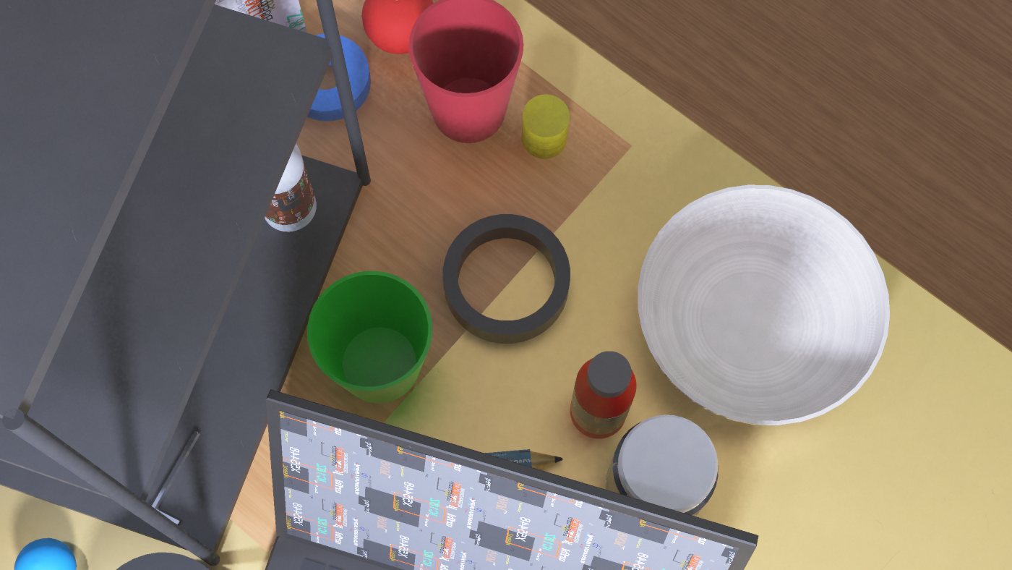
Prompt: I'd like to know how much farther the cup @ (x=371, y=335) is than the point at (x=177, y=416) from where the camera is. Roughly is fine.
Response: 25 centimeters

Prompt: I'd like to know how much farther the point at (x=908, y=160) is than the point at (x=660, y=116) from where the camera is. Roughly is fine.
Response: 100 centimeters

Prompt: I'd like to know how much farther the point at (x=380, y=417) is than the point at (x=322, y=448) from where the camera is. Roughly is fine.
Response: 17 centimeters

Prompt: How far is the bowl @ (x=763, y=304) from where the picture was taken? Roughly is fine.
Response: 110 centimeters

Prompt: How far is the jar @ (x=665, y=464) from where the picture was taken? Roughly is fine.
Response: 96 centimeters

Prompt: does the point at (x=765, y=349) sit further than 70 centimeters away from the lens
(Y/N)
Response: Y

